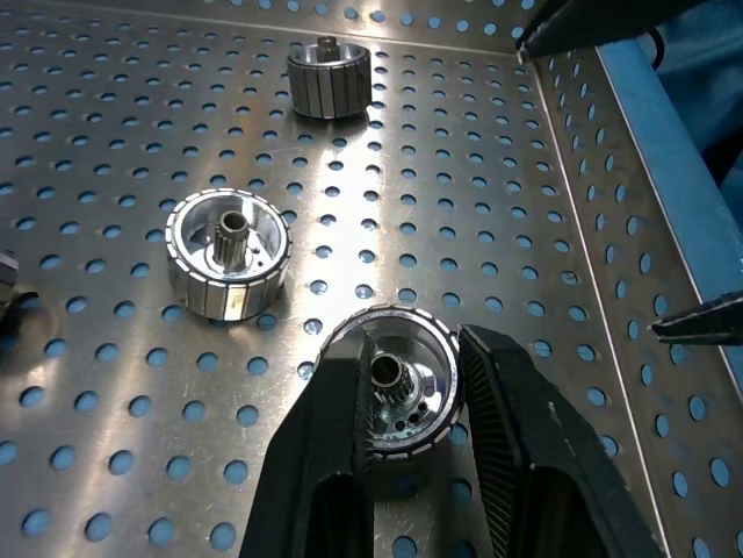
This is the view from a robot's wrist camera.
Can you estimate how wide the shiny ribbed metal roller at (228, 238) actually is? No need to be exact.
About 3 cm

